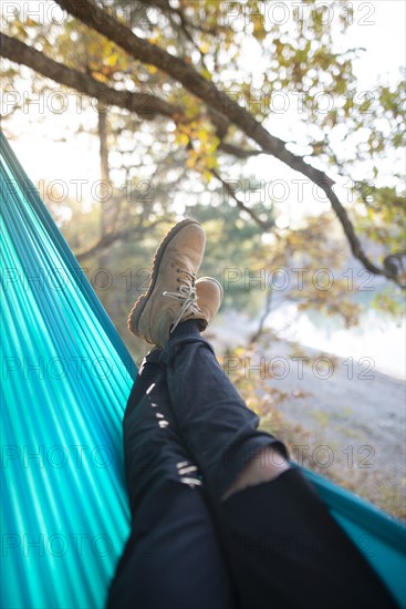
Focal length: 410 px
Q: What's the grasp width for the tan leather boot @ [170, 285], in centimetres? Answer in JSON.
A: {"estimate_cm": 9.9}
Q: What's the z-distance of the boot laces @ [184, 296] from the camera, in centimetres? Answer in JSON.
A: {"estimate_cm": 79.4}
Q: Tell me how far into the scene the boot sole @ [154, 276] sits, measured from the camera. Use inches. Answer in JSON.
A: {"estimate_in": 34.1}
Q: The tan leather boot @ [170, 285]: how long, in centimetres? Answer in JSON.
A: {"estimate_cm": 26.5}
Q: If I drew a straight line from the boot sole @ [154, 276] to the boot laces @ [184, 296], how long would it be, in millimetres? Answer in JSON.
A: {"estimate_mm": 108}
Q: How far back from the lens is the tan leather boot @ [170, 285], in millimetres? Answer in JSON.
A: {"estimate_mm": 820}
